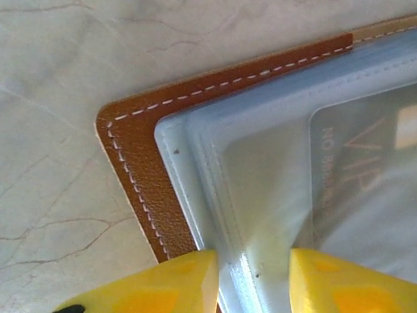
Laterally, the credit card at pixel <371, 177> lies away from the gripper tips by 2.9 centimeters to the right.
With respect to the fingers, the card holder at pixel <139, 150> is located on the left.
